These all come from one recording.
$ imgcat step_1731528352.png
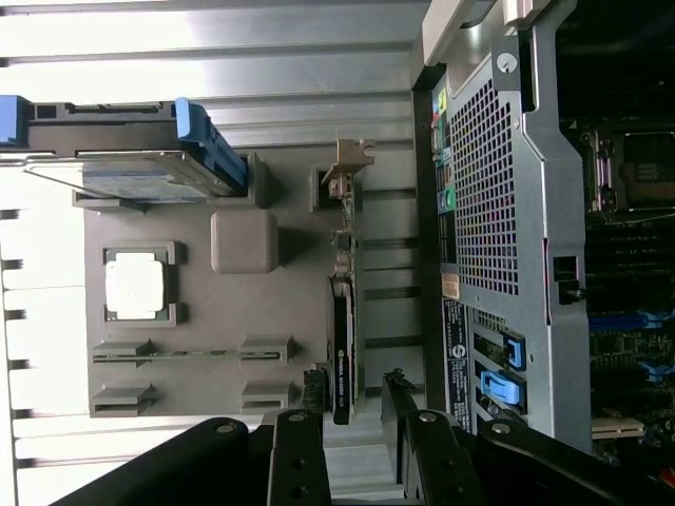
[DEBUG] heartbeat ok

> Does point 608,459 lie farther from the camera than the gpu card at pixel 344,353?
Yes
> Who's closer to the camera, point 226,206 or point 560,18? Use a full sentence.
Looking at point 226,206 and point 560,18, the camera sits closer to point 560,18.
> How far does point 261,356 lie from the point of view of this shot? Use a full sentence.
From the look of it, point 261,356 is 0.303 m from the camera.
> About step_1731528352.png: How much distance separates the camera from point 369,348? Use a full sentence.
Looking through the camera, point 369,348 is about 0.337 m away.
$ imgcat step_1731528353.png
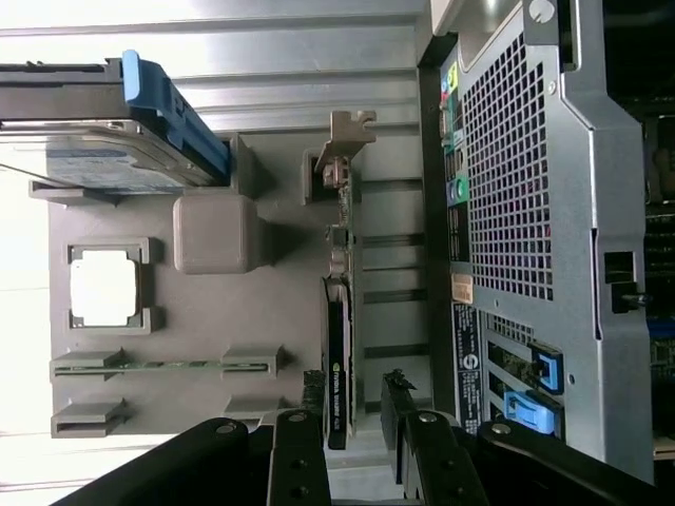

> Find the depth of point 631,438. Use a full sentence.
Point 631,438 appears at a camera distance of 0.132 m.
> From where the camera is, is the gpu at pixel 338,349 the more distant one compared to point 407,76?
No
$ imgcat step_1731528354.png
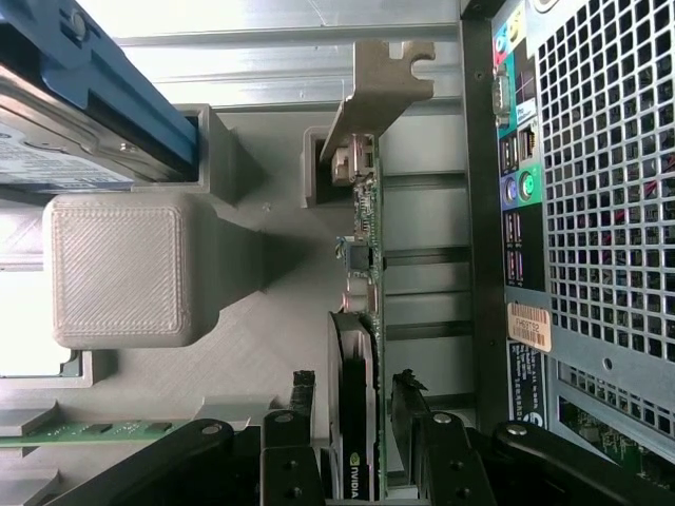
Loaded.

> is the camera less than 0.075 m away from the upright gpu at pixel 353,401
No
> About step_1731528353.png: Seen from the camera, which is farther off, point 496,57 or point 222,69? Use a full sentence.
Out of point 496,57 and point 222,69, the one further from the camera is point 222,69.
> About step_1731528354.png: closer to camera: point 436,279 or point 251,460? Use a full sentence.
Looking at point 436,279 and point 251,460, what sits nearer the lens is point 251,460.
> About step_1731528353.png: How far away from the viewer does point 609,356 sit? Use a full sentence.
The camera is separated from point 609,356 by 0.131 m.
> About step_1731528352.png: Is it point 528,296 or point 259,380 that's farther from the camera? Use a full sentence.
Comparing how far point 528,296 and point 259,380 are from the camera, the farther is point 259,380.
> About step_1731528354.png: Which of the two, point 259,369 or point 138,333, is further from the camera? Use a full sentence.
Comparing point 138,333 and point 259,369, the more distant object is point 259,369.
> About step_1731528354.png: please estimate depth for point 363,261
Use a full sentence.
The camera sees point 363,261 at a depth of 0.144 m.
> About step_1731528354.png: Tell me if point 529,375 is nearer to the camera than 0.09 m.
No
